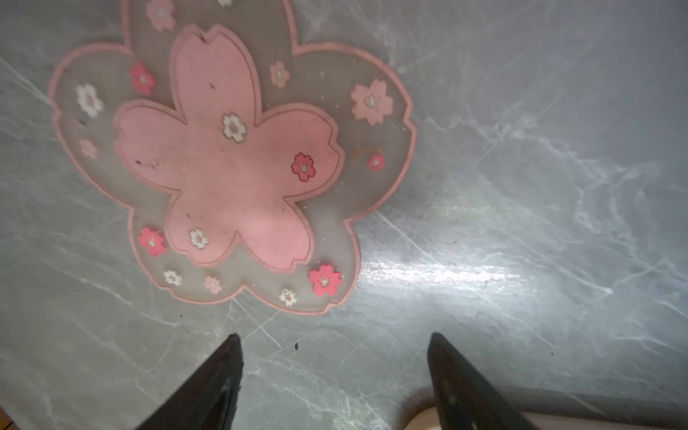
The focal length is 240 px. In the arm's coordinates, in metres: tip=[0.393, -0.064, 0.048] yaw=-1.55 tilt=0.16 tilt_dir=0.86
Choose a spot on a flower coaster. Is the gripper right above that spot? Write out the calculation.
Flower coaster: pixel (247, 136)
Spot straight below the gripper: (341, 289)
Gap right in the image ≈ -0.040 m
Gap up in the image ≈ 0.072 m
Image right, in the arm's axes = (cos(yaw), sin(yaw)) = (cos(-1.55), sin(-1.55)) = (0.021, -1.000)
Image up, in the arm's axes = (-sin(yaw), cos(yaw)) = (1.000, 0.021)
Move = gap right × image right + gap up × image up = -0.040 × (0.021, -1.000) + 0.072 × (1.000, 0.021) = (0.071, 0.042) m
Target = tip + move = (0.393, -0.064) + (0.071, 0.042) = (0.464, -0.022) m
Length of the move = √(0.071² + 0.042²) = 0.082 m
Lined up (within 0.02 m)? 0.082 ≥ 0.02, so no
